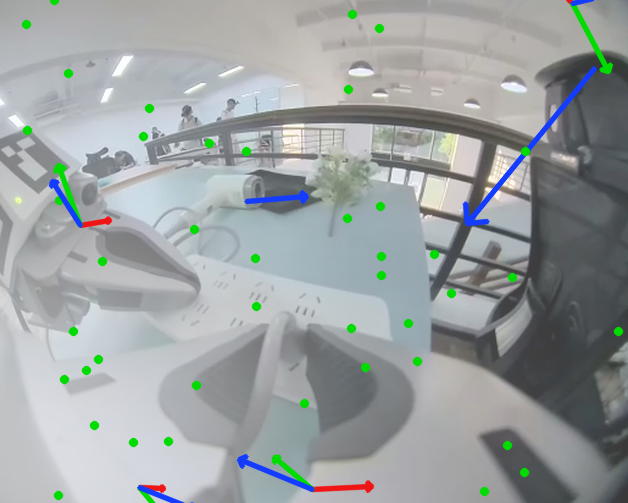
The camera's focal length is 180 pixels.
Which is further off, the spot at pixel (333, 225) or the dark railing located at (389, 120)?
dark railing located at (389, 120)
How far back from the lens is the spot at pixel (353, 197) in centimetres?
41.3
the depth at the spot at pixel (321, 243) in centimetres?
28.2
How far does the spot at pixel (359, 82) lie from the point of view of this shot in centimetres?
427.6
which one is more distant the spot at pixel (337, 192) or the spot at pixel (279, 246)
spot at pixel (337, 192)
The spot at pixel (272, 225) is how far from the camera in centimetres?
32.3
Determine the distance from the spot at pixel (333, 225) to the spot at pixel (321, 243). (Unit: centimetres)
6.1
